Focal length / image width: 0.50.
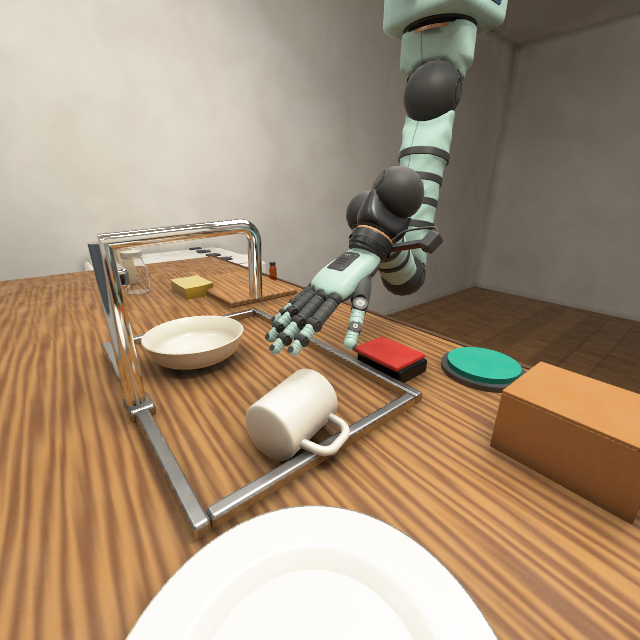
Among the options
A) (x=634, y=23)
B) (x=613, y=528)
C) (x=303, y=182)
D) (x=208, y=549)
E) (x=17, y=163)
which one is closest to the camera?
(x=208, y=549)

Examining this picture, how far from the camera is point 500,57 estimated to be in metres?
3.433

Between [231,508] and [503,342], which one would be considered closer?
[231,508]

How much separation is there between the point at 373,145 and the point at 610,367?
2433mm

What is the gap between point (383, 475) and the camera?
385 mm

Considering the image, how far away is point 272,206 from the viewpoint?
2.271 meters

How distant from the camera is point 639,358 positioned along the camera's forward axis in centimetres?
256.4

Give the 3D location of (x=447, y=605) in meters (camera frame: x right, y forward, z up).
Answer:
(0.095, 0.250, -0.213)

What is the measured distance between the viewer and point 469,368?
577 millimetres

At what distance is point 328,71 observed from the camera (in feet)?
7.394

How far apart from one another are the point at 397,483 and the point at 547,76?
15.147 feet

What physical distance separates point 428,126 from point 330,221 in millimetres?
1974

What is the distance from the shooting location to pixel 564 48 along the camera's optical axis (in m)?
3.267

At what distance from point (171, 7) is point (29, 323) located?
68.05 inches

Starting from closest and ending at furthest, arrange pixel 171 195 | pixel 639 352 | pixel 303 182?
1. pixel 171 195
2. pixel 303 182
3. pixel 639 352

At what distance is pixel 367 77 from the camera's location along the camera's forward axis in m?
2.467

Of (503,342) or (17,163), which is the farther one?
(503,342)

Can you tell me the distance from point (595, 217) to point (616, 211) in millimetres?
163

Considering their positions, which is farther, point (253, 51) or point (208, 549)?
point (253, 51)

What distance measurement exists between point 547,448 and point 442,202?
356.5 cm

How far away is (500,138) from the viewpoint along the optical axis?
386.9 cm

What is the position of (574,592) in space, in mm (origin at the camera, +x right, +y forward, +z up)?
(207, 273, -222)

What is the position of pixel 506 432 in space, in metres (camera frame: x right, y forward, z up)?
(0.226, 0.407, -0.137)
